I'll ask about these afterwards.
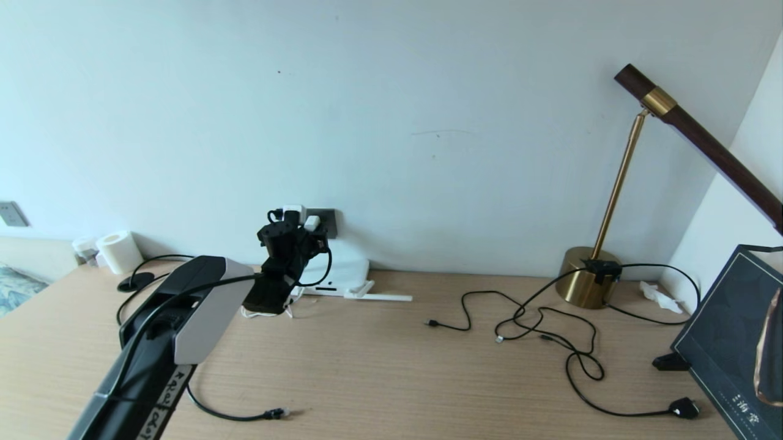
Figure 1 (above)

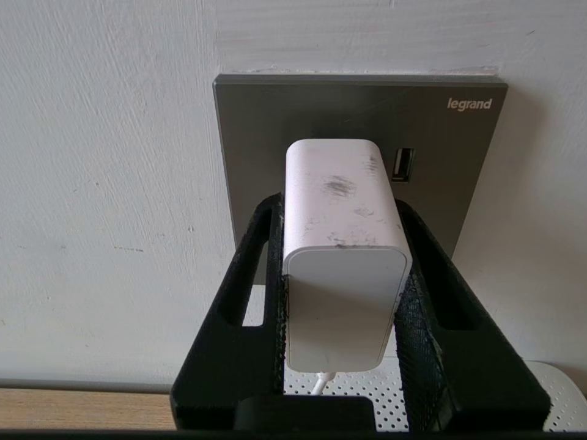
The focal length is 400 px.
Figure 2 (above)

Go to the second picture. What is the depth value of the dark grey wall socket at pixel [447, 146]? Approximately 0.135 meters
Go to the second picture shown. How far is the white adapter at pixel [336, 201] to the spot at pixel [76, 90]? Approximately 0.106 meters
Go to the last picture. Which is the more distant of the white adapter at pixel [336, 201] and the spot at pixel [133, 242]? The spot at pixel [133, 242]
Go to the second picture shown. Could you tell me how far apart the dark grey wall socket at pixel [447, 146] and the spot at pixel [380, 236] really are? Approximately 0.060 meters
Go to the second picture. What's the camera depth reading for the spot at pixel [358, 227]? Approximately 0.097 meters
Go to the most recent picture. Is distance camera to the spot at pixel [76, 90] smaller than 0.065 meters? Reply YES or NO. NO
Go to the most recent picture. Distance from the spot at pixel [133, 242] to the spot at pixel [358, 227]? Approximately 0.130 meters
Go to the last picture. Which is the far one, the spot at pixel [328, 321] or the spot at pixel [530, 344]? The spot at pixel [530, 344]
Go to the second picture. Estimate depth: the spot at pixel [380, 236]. Approximately 0.094 meters
